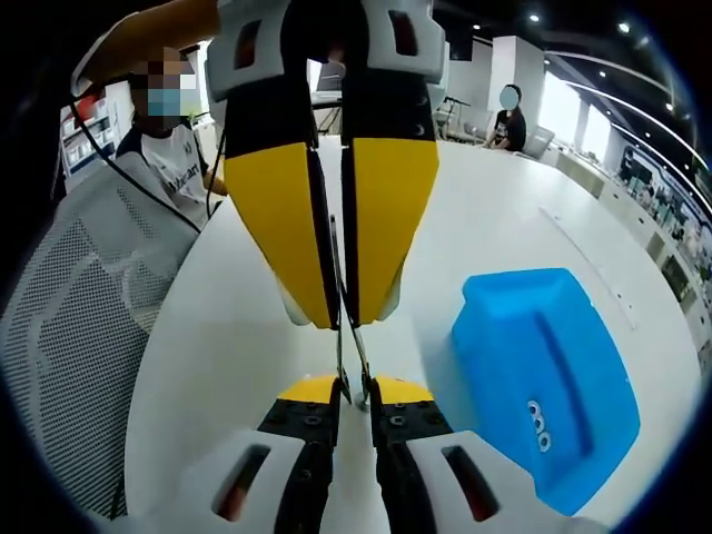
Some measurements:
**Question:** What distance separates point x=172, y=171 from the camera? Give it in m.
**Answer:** 0.507 m

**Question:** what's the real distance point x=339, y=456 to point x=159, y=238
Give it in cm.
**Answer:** 27.9 cm

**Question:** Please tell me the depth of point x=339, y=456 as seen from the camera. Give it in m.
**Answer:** 0.105 m

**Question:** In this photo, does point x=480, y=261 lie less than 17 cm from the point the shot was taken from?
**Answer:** No

